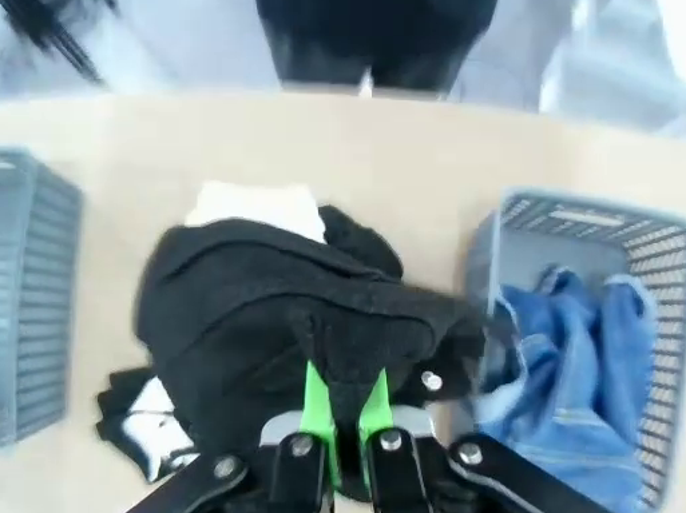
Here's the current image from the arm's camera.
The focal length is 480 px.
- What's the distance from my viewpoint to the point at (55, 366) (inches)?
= 19
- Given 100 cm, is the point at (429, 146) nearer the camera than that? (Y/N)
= Y
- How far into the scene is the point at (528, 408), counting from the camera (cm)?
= 37
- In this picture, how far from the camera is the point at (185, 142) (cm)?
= 53
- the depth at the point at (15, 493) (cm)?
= 48
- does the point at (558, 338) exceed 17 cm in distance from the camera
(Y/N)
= Y
